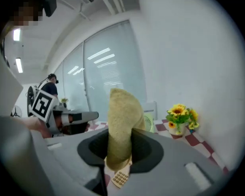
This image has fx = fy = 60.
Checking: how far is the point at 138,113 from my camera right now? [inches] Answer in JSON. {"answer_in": 4.0}
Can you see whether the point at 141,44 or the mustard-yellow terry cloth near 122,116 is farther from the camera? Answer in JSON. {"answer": "point at 141,44"}
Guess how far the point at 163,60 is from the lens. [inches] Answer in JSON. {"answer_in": 25.1}
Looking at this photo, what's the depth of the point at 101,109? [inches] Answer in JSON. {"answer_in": 40.5}
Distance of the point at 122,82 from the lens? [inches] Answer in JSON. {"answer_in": 33.8}
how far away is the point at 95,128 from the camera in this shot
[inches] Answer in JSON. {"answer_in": 18.1}
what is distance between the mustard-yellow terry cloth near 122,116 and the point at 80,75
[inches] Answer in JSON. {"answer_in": 55.0}
